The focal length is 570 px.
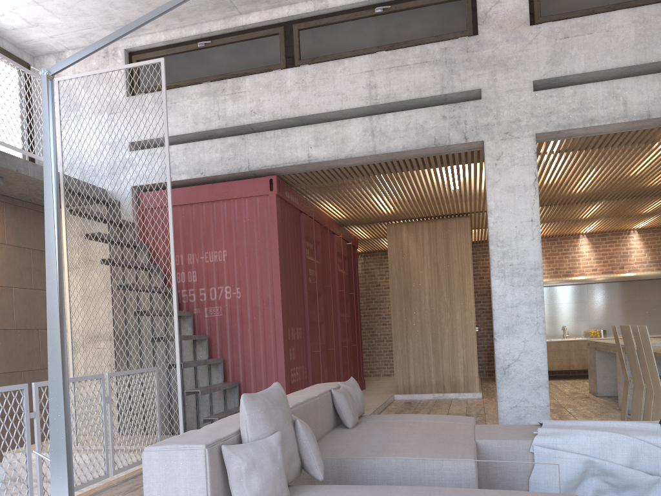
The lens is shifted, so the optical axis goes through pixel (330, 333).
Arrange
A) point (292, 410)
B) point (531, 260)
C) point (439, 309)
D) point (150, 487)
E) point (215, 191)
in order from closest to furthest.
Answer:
point (150, 487), point (292, 410), point (531, 260), point (215, 191), point (439, 309)

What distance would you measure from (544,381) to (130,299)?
16.5ft

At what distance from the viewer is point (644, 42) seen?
5695mm

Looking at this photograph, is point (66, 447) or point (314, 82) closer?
point (66, 447)

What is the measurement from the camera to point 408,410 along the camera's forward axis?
886 centimetres

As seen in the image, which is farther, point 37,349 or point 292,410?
point 37,349

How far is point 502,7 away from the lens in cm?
603

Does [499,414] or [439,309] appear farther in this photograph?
[439,309]

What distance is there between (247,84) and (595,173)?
15.6 feet

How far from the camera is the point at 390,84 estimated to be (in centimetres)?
634

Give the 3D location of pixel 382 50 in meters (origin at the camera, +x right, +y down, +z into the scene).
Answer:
(0.59, -3.21, 6.42)

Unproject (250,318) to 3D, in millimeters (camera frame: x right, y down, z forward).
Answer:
(-975, -179, 6921)

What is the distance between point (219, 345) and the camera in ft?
23.1

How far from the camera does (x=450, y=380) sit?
32.9ft

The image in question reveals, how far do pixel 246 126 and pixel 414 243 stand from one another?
4.28m

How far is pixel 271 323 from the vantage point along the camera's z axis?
270 inches

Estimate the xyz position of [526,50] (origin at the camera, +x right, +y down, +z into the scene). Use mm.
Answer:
(2068, -2988, 5974)

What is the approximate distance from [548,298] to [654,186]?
454 cm

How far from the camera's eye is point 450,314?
32.9ft

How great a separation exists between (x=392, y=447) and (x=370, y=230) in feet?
25.7

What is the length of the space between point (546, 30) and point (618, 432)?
14.3 ft

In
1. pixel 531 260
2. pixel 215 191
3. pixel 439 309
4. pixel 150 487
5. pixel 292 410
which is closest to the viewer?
pixel 150 487

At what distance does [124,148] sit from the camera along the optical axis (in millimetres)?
7188
